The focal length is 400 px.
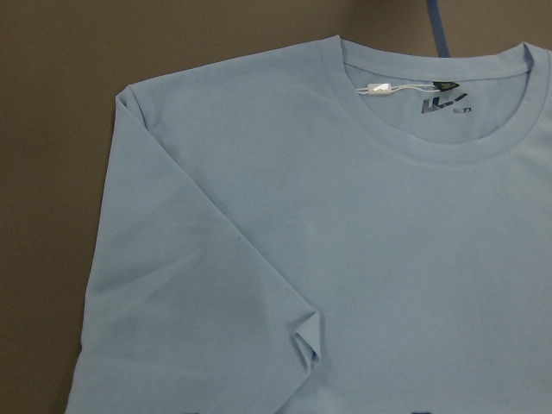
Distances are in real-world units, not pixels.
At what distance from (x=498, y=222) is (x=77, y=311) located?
0.286m

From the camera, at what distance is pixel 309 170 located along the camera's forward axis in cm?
28.3

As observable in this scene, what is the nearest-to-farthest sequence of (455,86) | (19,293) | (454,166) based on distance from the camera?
(19,293) < (454,166) < (455,86)

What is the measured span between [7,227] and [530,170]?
14.39 inches

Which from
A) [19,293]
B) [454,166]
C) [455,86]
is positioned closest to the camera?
[19,293]

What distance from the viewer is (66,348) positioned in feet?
0.754

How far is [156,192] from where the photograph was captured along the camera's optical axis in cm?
26.5

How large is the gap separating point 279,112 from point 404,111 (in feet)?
0.318

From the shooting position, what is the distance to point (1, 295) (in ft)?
0.772

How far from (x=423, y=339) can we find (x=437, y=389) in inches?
1.17

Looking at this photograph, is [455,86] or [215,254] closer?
[215,254]

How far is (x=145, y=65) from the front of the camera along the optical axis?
298 millimetres

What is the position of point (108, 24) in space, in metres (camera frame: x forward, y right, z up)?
(0.306, -0.129, 0.142)

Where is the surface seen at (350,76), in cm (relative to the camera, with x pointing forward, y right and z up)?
(31.4, 5.8, 10.4)

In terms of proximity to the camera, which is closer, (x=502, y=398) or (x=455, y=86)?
(x=502, y=398)

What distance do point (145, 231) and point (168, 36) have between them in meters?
0.156

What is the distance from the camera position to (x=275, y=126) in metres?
0.291

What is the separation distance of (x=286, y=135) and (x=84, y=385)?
20.1 cm

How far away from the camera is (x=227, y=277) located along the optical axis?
252 millimetres

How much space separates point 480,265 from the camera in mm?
274

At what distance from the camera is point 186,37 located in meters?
0.310

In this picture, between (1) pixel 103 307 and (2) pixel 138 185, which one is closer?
(1) pixel 103 307

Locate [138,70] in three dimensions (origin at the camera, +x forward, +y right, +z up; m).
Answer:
(0.296, -0.102, 0.103)
